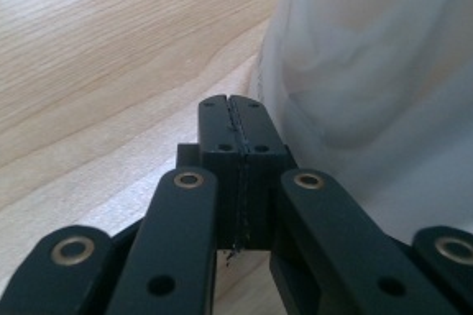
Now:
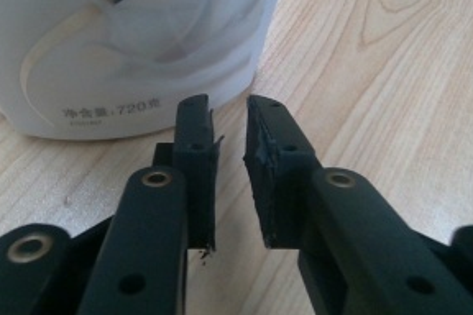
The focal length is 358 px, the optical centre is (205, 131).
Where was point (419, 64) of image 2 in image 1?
out of view
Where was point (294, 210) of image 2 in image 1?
on the gripper
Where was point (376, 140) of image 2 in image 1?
out of view
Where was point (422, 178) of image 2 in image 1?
out of view
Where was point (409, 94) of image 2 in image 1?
out of view
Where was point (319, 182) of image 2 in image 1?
on the gripper
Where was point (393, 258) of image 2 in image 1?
on the gripper
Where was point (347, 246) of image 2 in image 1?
on the gripper
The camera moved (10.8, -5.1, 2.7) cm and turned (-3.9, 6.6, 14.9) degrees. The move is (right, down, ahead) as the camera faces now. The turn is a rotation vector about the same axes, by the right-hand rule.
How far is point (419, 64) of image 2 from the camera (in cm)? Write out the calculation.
Same point in image 1: out of view, so can't triangulate
Estimated depth ≈ 15.9 cm
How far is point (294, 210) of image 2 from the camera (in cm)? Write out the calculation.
Same point in image 1: it moves with the camera, so can't triangulate
Estimated depth ≈ 8.4 cm
